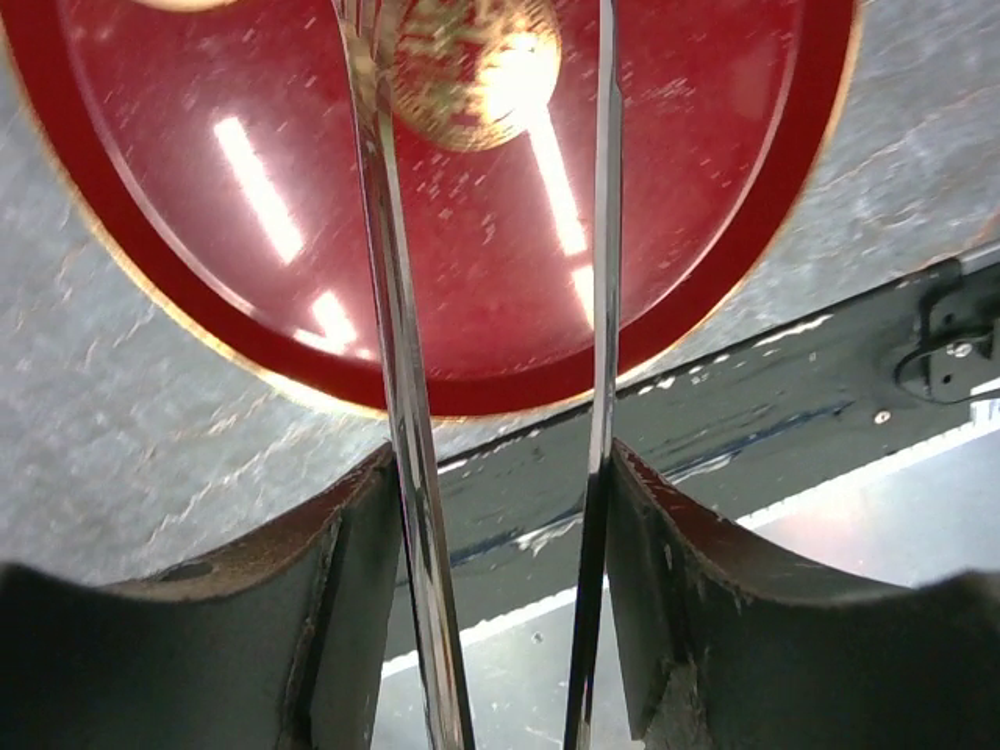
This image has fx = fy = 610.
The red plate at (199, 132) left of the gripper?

yes

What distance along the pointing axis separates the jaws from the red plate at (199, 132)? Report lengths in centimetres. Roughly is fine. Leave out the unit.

14

